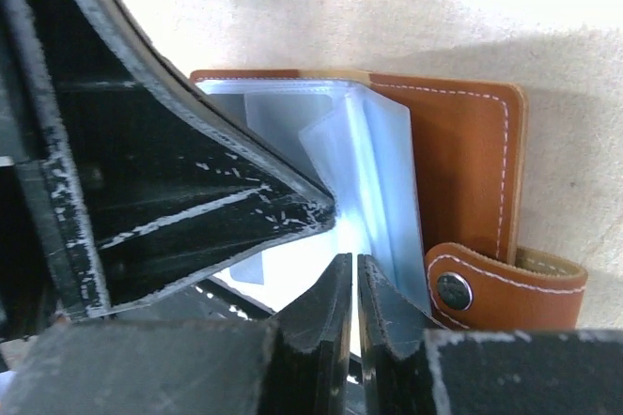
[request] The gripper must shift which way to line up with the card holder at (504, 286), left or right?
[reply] right
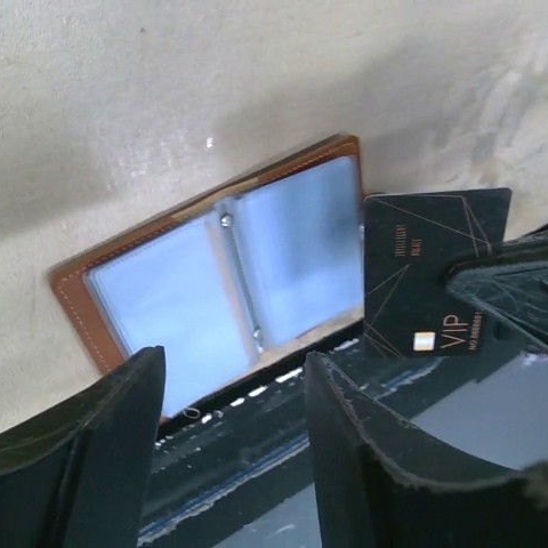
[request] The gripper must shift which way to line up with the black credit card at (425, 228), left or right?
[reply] right
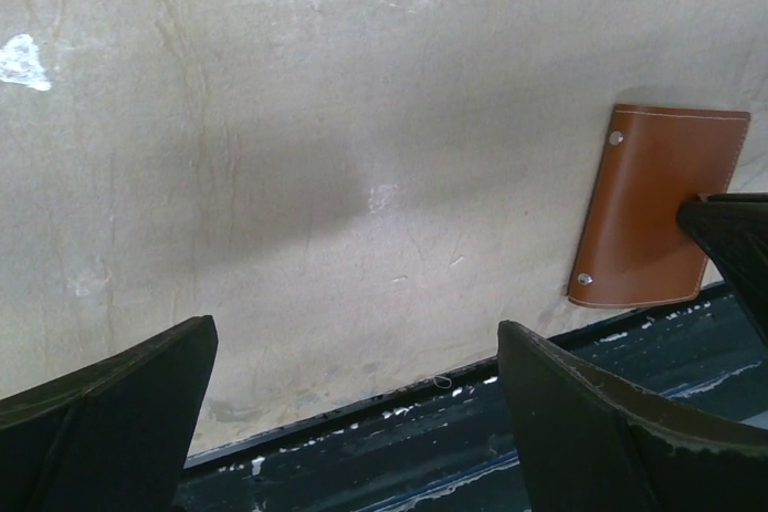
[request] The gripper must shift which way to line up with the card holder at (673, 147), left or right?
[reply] right
